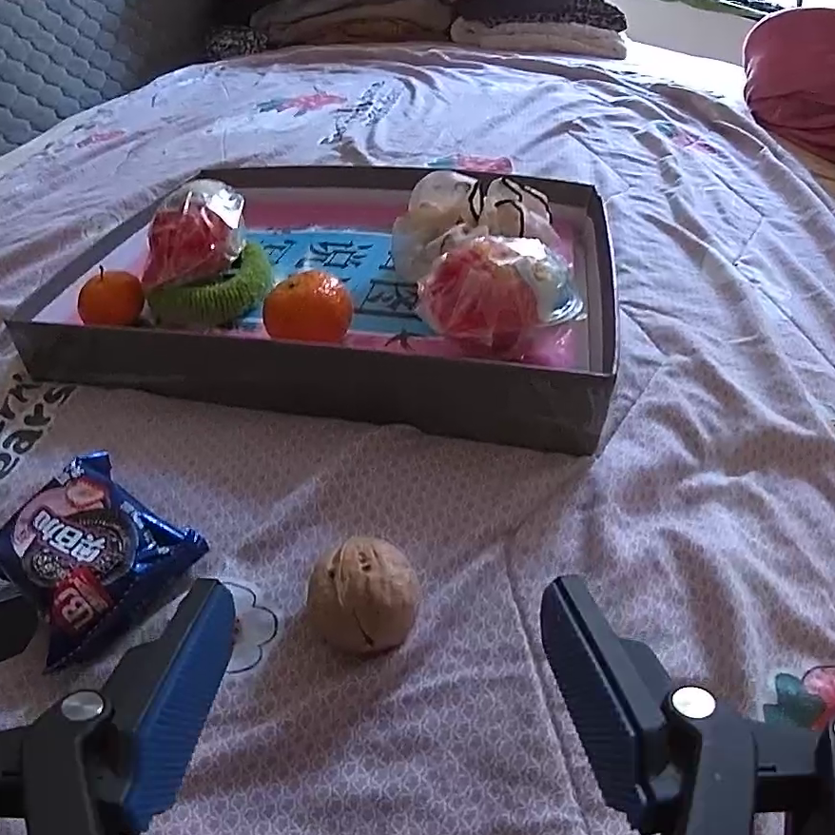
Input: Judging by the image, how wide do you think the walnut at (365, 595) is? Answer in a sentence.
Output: It's about 3.1 cm across.
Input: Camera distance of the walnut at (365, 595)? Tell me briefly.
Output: 15.4 cm.
